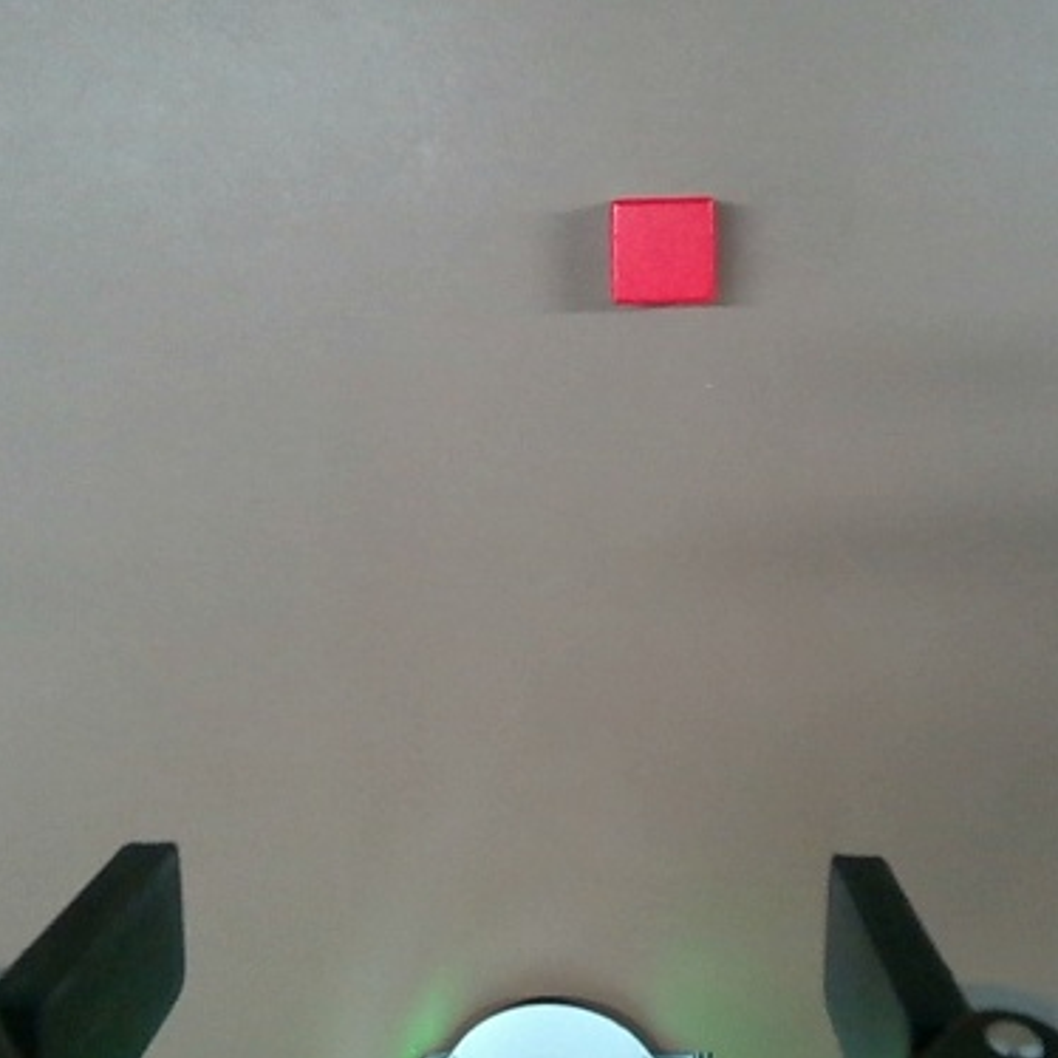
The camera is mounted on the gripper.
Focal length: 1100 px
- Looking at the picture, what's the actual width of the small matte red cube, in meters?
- 0.049 metres
